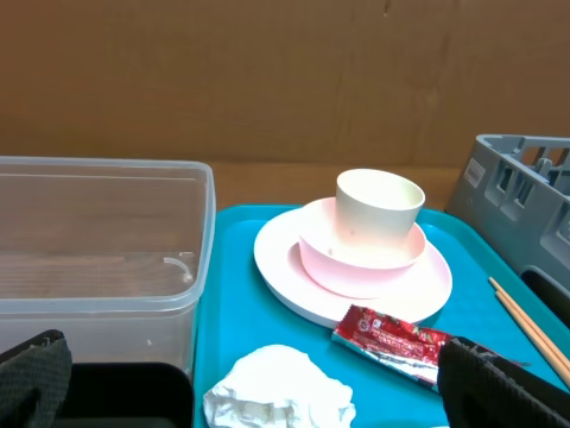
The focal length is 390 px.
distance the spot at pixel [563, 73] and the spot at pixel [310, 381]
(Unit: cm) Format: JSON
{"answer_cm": 62.9}

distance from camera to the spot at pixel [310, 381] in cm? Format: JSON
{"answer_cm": 22.8}

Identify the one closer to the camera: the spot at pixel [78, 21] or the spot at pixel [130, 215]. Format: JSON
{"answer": "spot at pixel [130, 215]"}

